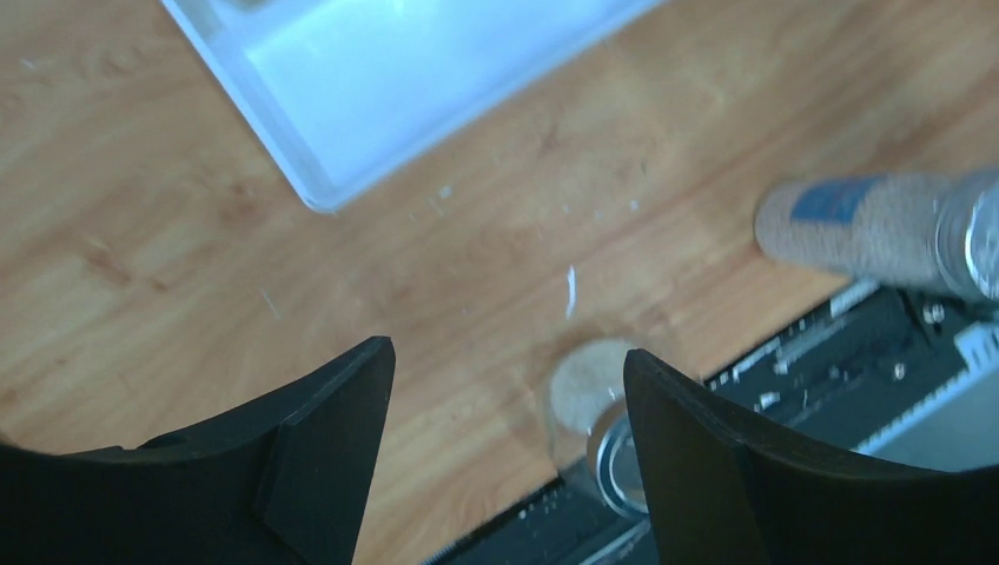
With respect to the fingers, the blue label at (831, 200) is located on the right.
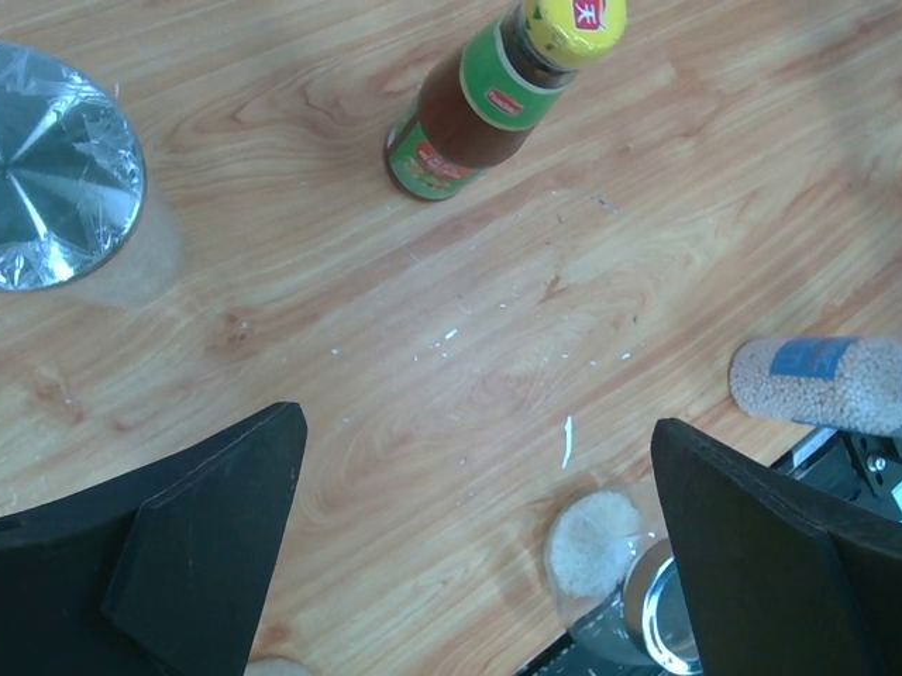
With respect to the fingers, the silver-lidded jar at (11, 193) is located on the left.
